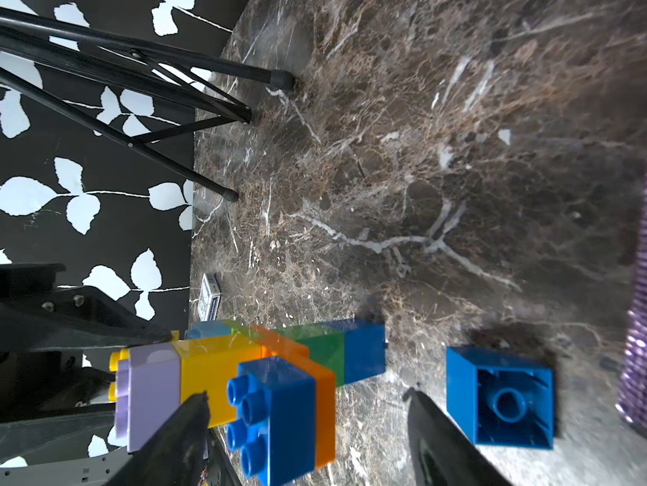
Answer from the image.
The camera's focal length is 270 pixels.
Query: How far is it, along the gripper's heading, from the fingertips to the blue lego brick at (498, 387) (mm)?
Result: 21
Query: What's the lateral misalignment of the blue lego brick at (498, 387) relative to the jaws (mm)? Positive means right.
Result: 86
